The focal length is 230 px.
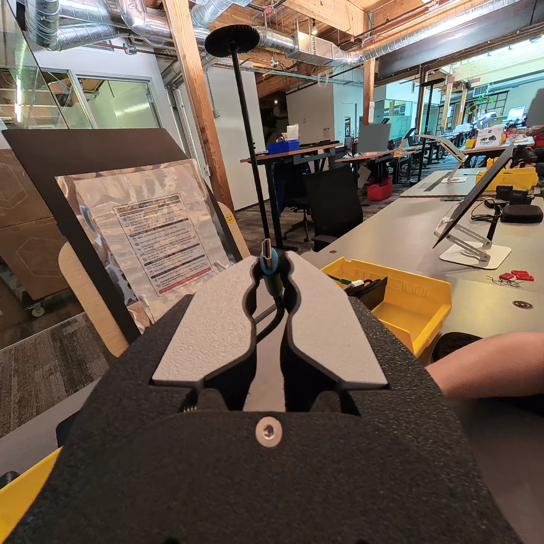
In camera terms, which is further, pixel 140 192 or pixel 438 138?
pixel 438 138

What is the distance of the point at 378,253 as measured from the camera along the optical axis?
1.009 m

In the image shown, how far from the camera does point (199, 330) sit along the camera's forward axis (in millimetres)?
78

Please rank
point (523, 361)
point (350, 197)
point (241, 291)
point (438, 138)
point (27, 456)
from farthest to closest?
1. point (438, 138)
2. point (350, 197)
3. point (27, 456)
4. point (523, 361)
5. point (241, 291)

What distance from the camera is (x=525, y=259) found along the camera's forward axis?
795mm

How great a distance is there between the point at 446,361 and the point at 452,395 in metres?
0.051

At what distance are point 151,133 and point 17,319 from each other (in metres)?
3.048

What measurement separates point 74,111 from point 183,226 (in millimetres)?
4048

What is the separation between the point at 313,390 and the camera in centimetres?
7.0

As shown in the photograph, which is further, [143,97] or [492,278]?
[143,97]

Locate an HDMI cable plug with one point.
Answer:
(269, 265)

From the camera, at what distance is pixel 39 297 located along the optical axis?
2.309 m

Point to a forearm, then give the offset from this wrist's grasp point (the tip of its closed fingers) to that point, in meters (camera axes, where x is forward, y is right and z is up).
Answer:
[485, 362], offset (0.203, 0.327, -0.146)

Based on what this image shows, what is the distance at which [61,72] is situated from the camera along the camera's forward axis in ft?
8.930

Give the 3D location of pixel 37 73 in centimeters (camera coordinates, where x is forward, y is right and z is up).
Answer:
(183.4, -188.2, 159.5)

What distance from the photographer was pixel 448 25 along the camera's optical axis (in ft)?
12.912

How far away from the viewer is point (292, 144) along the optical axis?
7.727 feet

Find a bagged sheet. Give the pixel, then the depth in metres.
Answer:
[141,226], 0.425 metres

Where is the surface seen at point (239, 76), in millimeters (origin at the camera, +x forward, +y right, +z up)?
(1750, -249, 1502)

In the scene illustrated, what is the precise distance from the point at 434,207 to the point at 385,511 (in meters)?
1.814
